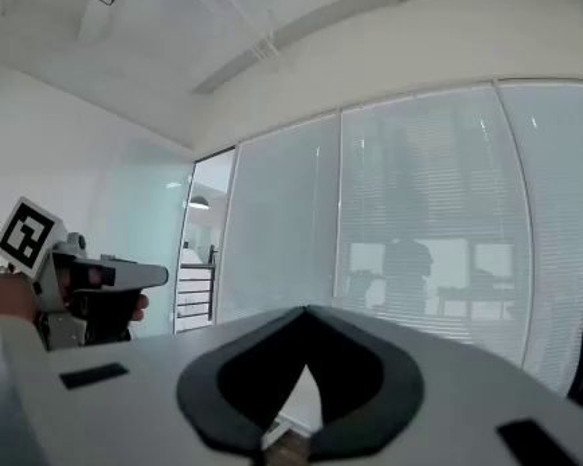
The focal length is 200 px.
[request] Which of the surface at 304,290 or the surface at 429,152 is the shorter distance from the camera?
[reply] the surface at 429,152
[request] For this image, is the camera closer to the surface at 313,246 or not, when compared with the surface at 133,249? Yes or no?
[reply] yes
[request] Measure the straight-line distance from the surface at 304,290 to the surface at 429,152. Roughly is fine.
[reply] 1.2m
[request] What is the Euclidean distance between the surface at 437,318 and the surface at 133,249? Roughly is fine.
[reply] 2.9m
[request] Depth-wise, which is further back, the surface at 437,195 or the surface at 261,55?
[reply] the surface at 261,55
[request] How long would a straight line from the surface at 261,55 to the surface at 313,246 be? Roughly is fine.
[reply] 2.2m
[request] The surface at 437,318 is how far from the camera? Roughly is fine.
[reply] 0.9m
